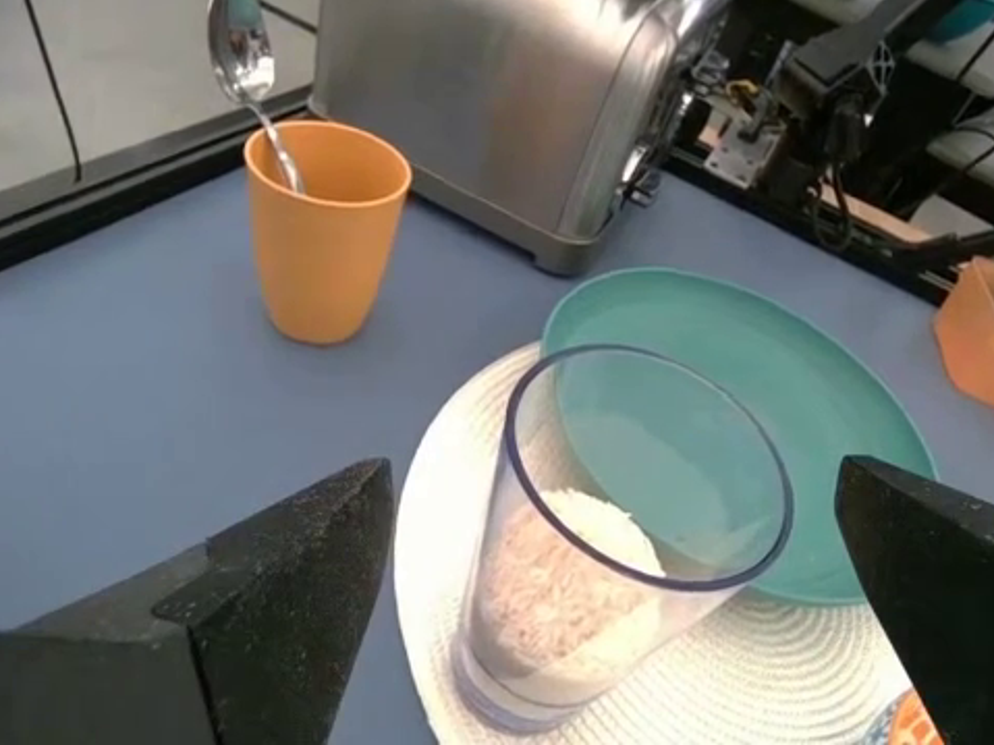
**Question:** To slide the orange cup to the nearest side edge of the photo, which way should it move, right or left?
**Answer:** left

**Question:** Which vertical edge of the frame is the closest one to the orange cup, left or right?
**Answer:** left

